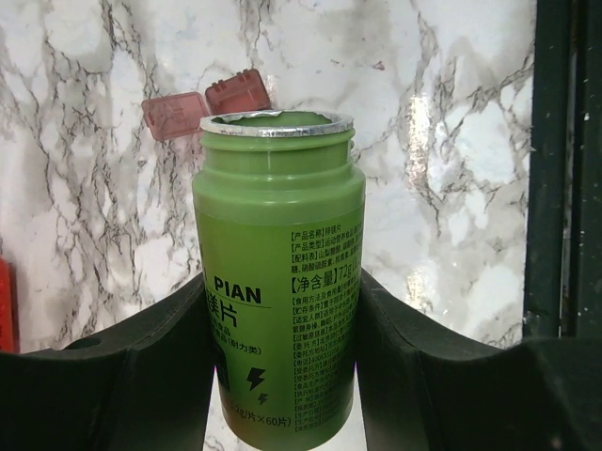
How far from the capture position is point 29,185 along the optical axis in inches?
10.47

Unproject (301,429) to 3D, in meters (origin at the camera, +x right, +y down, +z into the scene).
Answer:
(-0.001, 0.062, 0.112)

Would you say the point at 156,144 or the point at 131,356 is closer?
the point at 131,356

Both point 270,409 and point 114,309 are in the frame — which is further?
point 114,309

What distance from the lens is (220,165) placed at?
0.087m

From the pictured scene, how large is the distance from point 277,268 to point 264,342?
23 millimetres

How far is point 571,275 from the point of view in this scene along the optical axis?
0.254m

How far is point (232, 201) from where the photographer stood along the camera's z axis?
3.33 inches

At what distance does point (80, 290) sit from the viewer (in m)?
0.262

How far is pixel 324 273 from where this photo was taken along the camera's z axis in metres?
0.093

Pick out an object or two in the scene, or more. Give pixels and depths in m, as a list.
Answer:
- green pill bottle (277, 272): 0.090 m

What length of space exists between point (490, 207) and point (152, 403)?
0.246 m

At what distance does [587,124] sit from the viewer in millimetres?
257

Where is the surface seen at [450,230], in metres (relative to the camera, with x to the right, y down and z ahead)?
(0.102, 0.001, 0.255)

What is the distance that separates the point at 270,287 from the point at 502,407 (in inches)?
2.31

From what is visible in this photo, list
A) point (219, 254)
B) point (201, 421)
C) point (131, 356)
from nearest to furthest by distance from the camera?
point (131, 356)
point (219, 254)
point (201, 421)

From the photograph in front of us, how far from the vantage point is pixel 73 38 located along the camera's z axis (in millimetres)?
268

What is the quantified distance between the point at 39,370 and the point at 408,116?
0.257 metres
